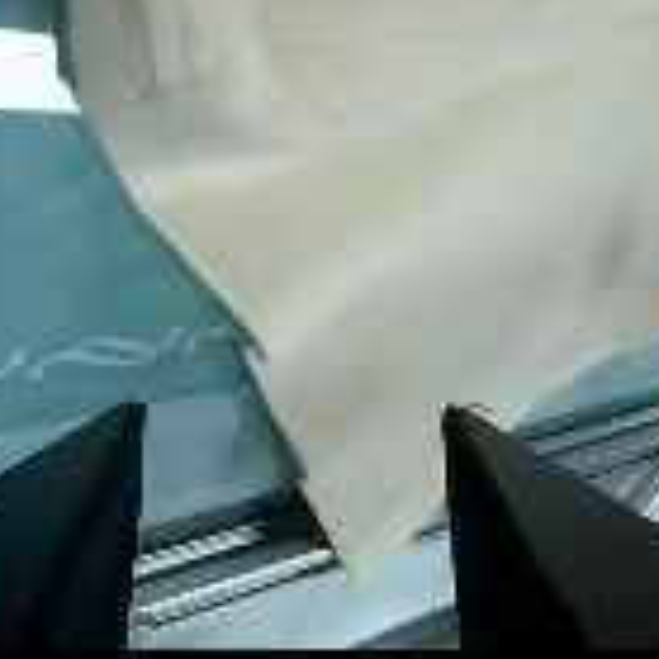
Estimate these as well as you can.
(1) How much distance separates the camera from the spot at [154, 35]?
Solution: 6.8 inches
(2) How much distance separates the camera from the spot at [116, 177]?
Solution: 7.6 inches
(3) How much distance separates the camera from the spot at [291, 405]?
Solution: 10.8 inches
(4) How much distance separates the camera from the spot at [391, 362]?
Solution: 11.4 inches
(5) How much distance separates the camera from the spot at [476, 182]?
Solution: 9.9 inches
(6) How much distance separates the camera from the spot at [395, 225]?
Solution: 9.6 inches
